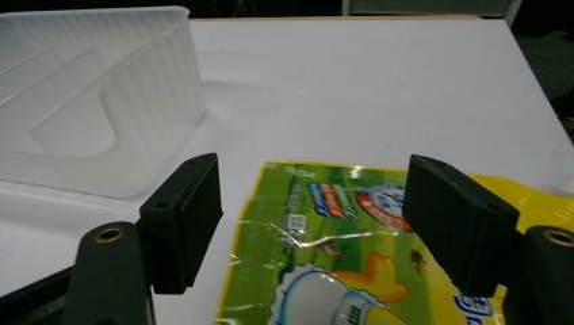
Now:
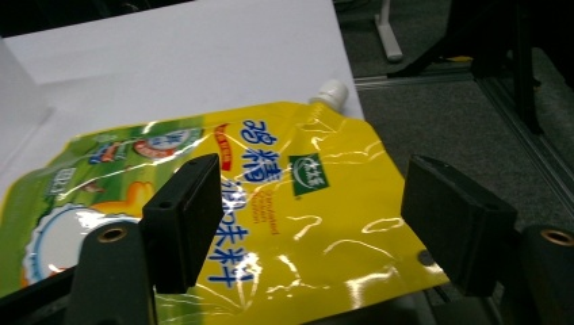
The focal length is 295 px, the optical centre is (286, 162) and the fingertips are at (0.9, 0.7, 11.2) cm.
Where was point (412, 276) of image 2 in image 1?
out of view
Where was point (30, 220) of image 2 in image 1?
[271, 273]
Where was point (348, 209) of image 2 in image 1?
out of view
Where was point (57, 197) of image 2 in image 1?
[295, 250]
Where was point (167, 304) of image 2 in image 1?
out of view
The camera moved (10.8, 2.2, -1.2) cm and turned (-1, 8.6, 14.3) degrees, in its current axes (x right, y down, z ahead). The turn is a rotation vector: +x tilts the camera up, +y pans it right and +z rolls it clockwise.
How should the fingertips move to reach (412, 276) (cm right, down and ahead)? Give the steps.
In image 1: out of view, so can't triangulate
Estimated depth ≈ 12.1 cm
Right of the camera = (x - centre x) × depth / focal length = (412 - 286) × 12.1 / 295 = 5.2 cm
Down from the camera = (y - centre y) × depth / focal length = (276 - 162) × 12.1 / 295 = 4.7 cm
From the fingertips = (right, down, depth) - fingertips = (5.2, 4.7, 12.1) - (0.9, 0.7, 11.2) = (4.3, 4.0, 0.9) cm
Is that point where the fingertips would close? no
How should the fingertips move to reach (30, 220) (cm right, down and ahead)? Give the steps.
In image 1: (271, 273)
Lens distortion: small
Corrected for the turn = (271, 273) rotated by (1, -8.6, -14.3) degrees = (254, 274)
Parallax in x = 254 - 30 = 224 px
Pixels from centre = 254 - 286 = -32 px
Depth = (focal length × move right - pixels from centre × move ahead) / parallax = (295 × 10.8 - (-32) × (-1.2)) / 224 = (3186 - 38.4) / 224 = 3147.6 / 224 = 14.1 cm
Right of the camera ≈ -12.4 cm
Down from the camera ≈ 2.8 cm
From the fingertips = (right, down, depth) - fingertips = (-12.4, 2.8, 14.1) - (0.9, 0.7, 11.2) = (-13.3, 2.1, 2.9) cm
Is that point where the fingertips would close? no
